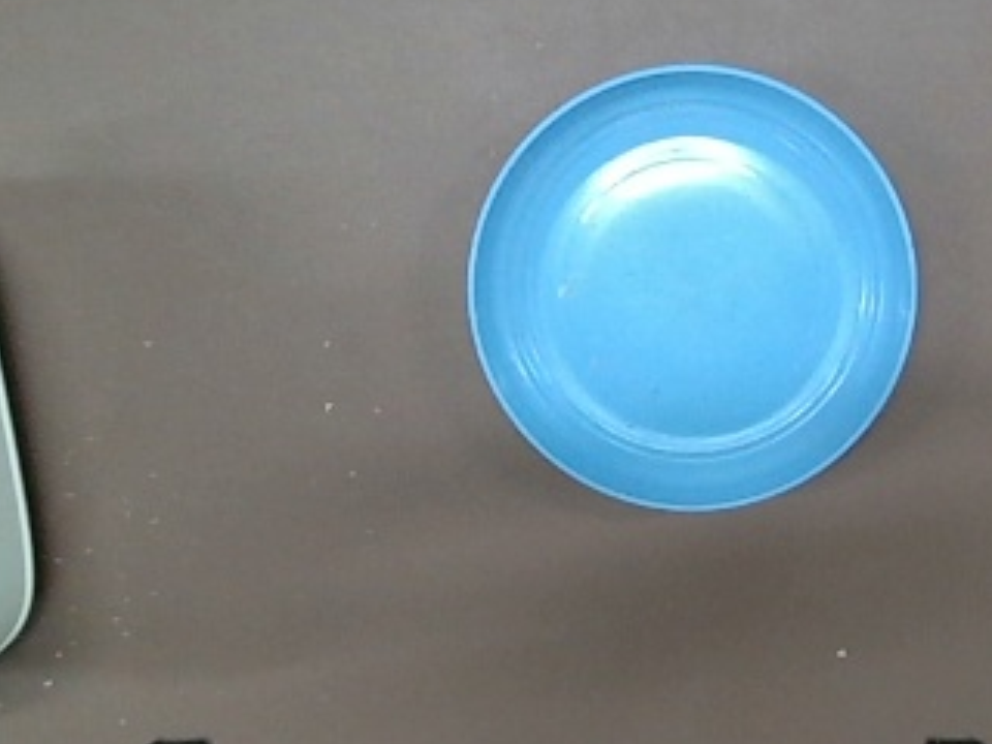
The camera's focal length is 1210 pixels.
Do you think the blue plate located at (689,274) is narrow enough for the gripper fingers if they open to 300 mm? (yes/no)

Yes.

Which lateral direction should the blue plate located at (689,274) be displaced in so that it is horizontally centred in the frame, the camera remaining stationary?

Left.

